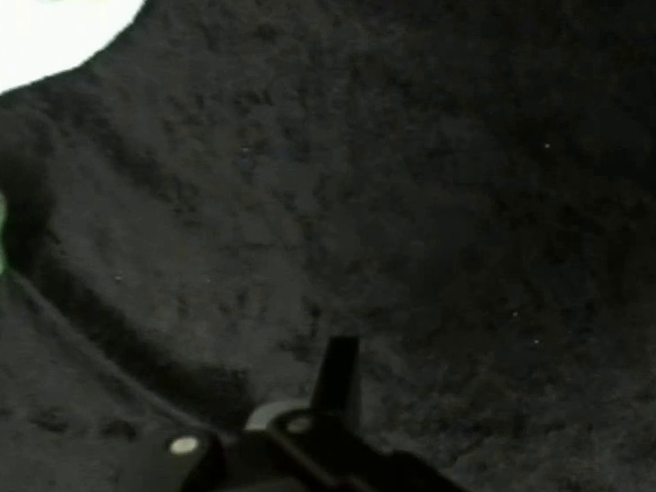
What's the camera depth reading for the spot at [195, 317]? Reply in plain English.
The depth of the spot at [195, 317] is 252 mm.
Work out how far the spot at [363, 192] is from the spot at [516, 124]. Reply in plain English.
The segment joining the spot at [363, 192] and the spot at [516, 124] has a length of 60 mm.
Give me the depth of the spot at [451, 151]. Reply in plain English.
The spot at [451, 151] appears at a camera distance of 229 mm.
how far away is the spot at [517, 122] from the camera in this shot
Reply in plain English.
The spot at [517, 122] lies at roughly 223 mm from the camera.
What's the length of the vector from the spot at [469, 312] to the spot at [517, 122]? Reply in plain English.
The 3D distance between the spot at [469, 312] and the spot at [517, 122] comes to 72 mm.
